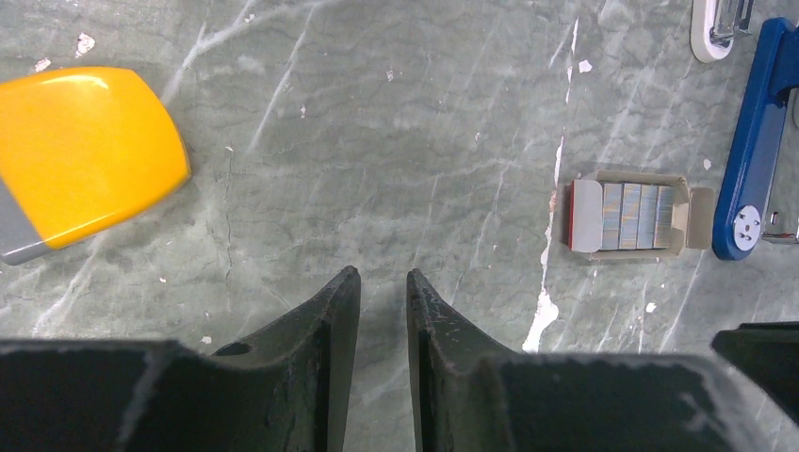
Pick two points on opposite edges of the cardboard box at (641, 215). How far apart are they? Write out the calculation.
Physical span ≈ 4.6 cm
Edge pixels: (639, 257), (644, 173)
Apparent span = √((644 − 639)² + (257 − 173)²) = 84 px
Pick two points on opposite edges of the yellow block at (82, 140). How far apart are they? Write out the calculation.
Physical span ≈ 4.2 cm
Edge pixels: (51, 70), (118, 221)
Apparent span = √((118 − 51)² + (221 − 70)²) = 165 px
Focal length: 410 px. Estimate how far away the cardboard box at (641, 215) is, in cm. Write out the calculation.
Distance = focal length × physical span ÷ apparent span = 410 × 4.6 ÷ 84 = 22.5 cm
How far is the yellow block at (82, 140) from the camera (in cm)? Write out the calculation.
Distance = focal length × physical span ÷ apparent span = 410 × 4.2 ÷ 165 = 10.4 cm
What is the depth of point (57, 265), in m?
0.12
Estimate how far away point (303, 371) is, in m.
0.07
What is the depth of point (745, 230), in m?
0.25
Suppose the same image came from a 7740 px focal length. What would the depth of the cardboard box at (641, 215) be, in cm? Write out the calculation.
Distance = focal length × physical span ÷ apparent span = 7740 × 4.6 ÷ 84 = 423.9 cm
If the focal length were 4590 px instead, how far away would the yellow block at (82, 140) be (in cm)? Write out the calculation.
Distance = focal length × physical span ÷ apparent span = 4590 × 4.2 ÷ 165 = 116.8 cm
